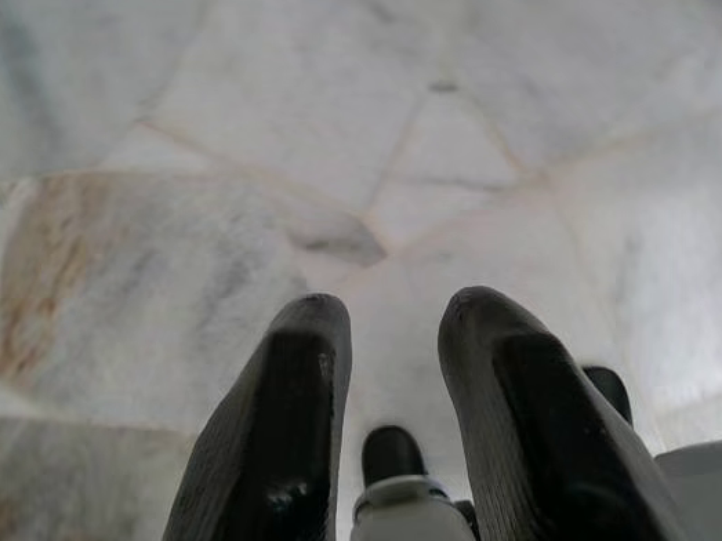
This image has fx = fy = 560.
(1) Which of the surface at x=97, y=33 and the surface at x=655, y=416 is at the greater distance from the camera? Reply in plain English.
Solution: The surface at x=97, y=33 sits farther back.
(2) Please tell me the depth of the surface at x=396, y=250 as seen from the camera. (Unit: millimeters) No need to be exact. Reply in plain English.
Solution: Around 703 millimetres.
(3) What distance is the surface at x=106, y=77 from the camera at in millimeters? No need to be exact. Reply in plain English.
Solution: Somewhere near 813 millimetres.
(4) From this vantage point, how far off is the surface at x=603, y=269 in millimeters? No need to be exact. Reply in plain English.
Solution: Depth: 691 millimetres.
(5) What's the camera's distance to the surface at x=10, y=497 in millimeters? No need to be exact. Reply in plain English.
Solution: I'd estimate 680 millimetres.
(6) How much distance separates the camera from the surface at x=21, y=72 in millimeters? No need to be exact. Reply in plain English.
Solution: 834 millimetres, roughly.
